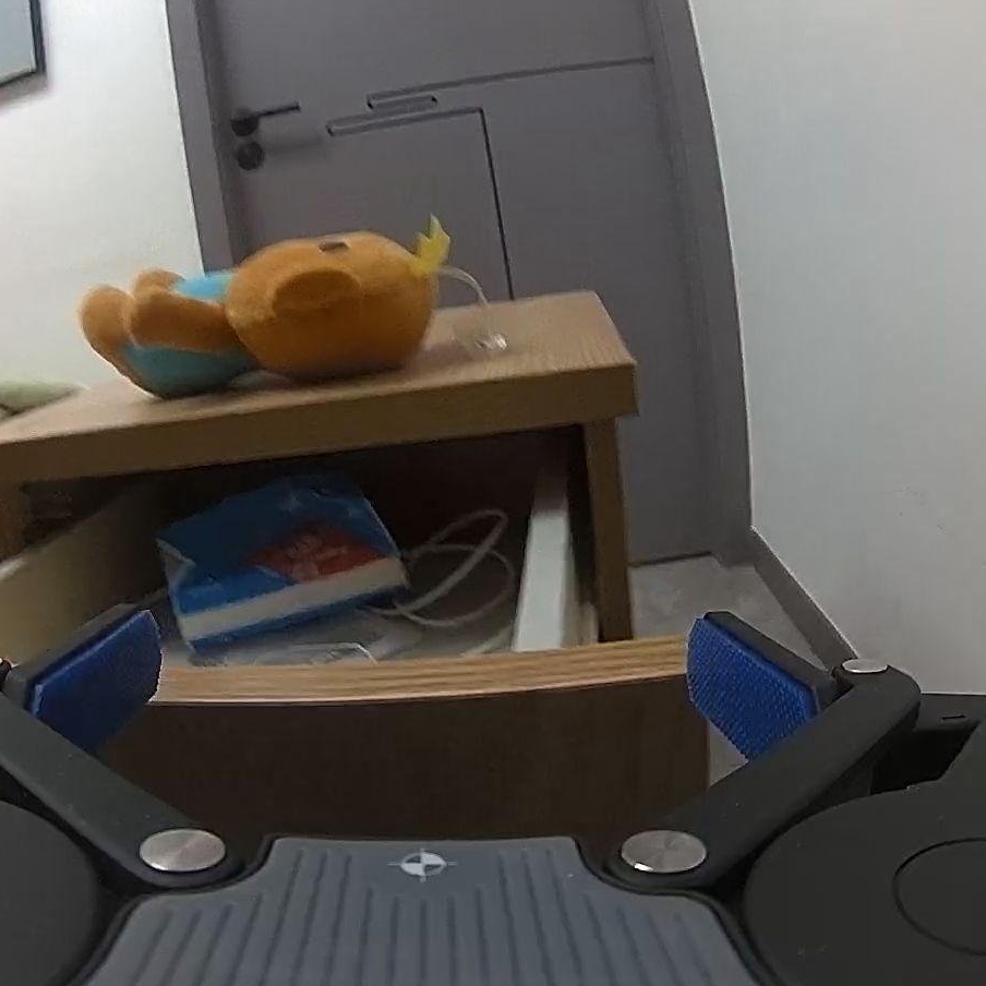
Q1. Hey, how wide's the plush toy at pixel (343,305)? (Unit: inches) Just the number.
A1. 2.5

